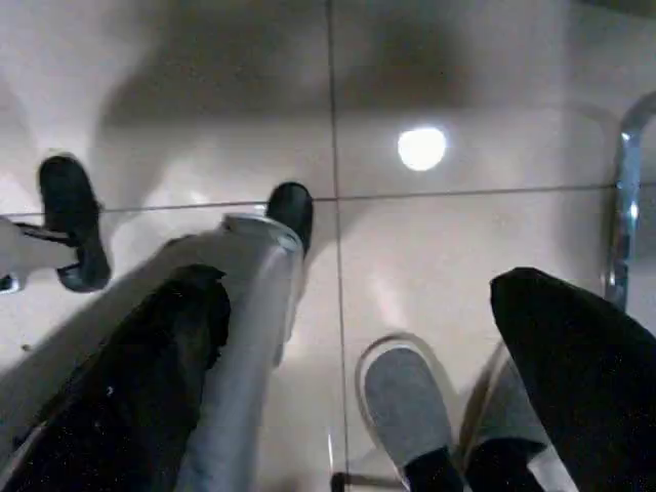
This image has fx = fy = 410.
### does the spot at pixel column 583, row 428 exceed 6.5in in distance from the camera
No

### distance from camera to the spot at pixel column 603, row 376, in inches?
That's 2.6in.

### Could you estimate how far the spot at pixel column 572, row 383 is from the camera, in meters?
Depth: 0.074m.

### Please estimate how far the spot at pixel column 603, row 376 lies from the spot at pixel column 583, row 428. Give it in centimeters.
roughly 1.1cm

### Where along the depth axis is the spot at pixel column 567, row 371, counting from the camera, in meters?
0.075m, roughly.

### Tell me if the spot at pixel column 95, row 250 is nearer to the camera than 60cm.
Yes

